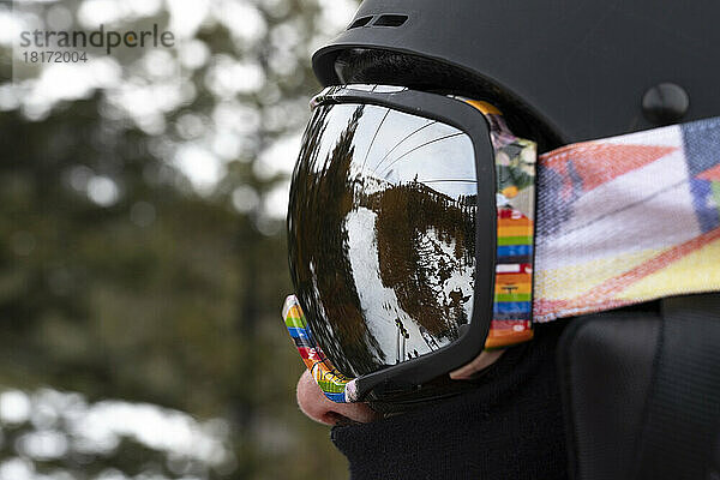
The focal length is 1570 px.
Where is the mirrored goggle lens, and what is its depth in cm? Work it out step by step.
Pixel: (382, 234)
Edge pixels: (379, 107), (382, 366)
Size in the image = sqrt((382 - 379)^2 + (366 - 107)^2) = 259 px
Actual size: about 9.5 cm
Depth = focal length * actual size / size in the image = 1570 * 9.5 / 259 = 57.6 cm
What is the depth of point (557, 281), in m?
0.534
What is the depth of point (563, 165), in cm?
53.5
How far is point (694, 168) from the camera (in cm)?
52.3
